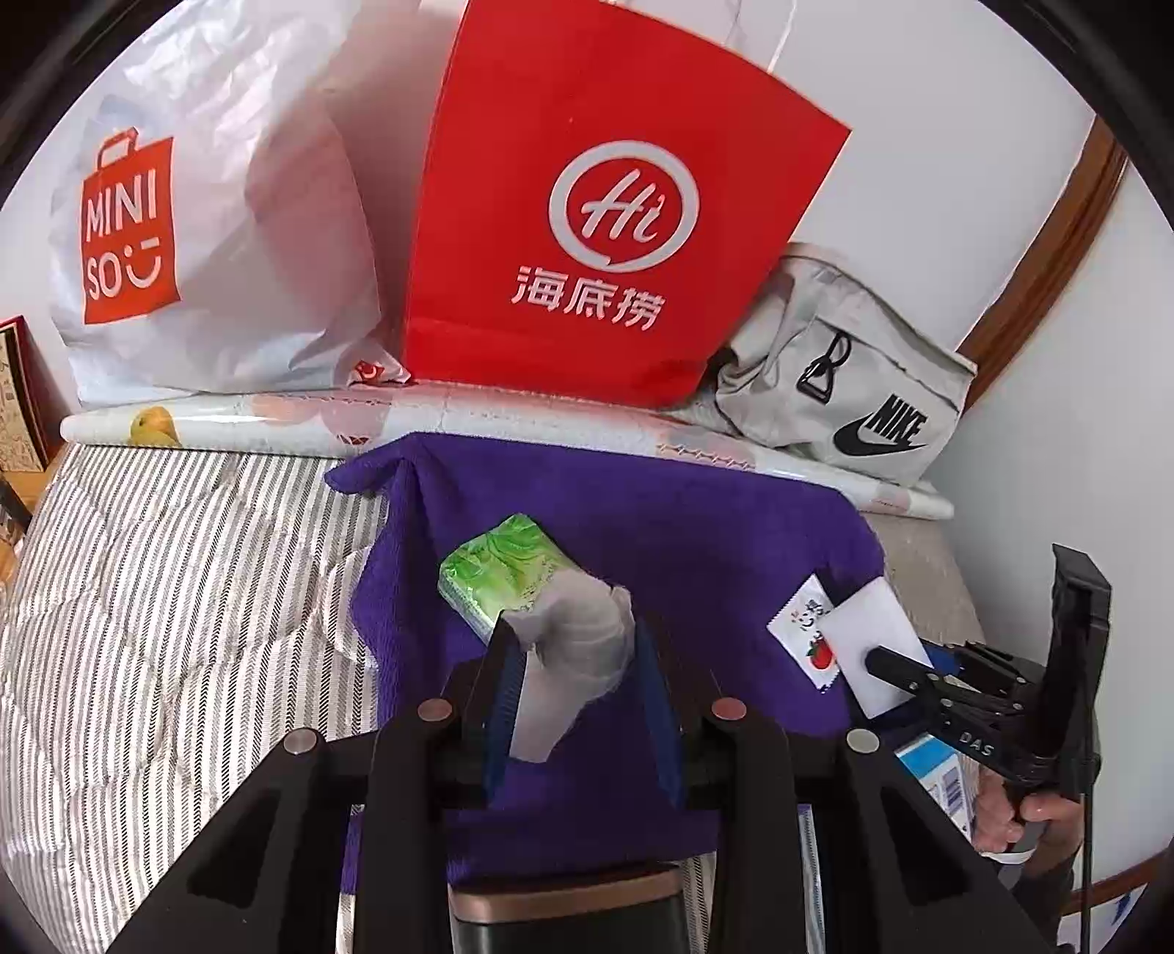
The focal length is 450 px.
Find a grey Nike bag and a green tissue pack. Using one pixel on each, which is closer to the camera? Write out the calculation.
Grey Nike bag: pixel (844, 381), depth ≈ 31.7 cm
Green tissue pack: pixel (507, 569), depth ≈ 20.3 cm
Comparison: 20.3 < 31.7
Answer: green tissue pack
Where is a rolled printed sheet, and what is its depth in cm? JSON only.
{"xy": [514, 417], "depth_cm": 25.5}
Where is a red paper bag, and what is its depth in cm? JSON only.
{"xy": [588, 205], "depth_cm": 20.9}
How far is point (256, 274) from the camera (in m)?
0.156
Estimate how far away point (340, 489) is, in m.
0.213
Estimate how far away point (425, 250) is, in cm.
22.2
